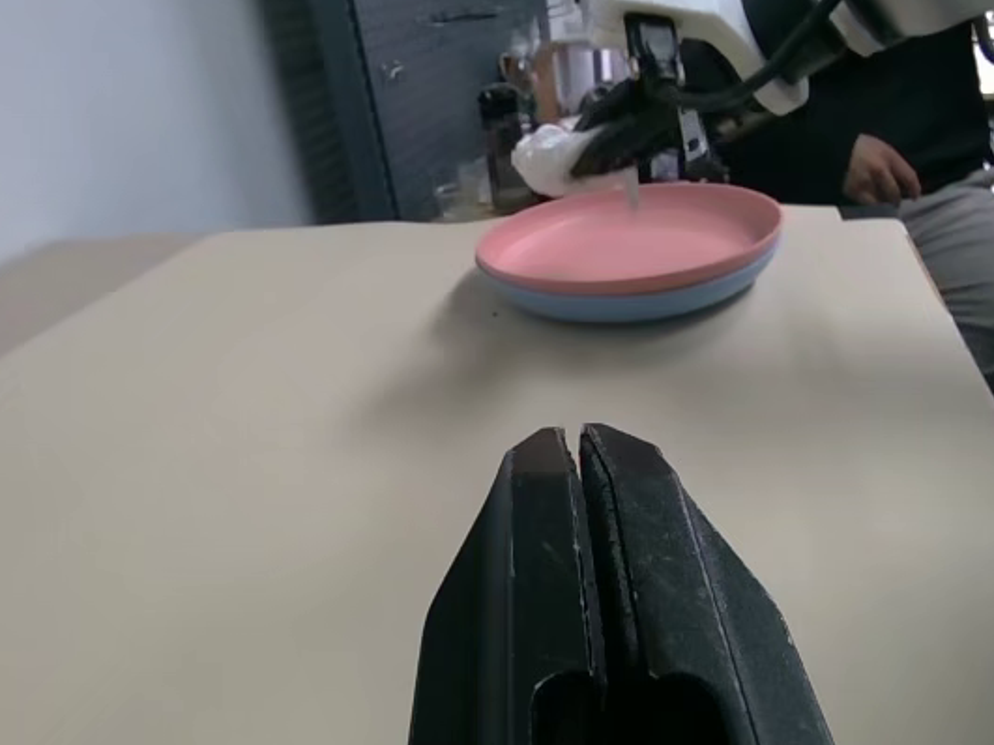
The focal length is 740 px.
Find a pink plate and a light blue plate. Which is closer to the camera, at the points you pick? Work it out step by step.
Pink plate: at (693, 233), depth ≈ 51.6 cm
Light blue plate: at (575, 307), depth ≈ 41.1 cm
Compare the depths: 41.1 < 51.6
Closer: light blue plate
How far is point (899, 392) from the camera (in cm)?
33.4
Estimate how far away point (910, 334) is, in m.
0.378
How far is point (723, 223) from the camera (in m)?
0.510
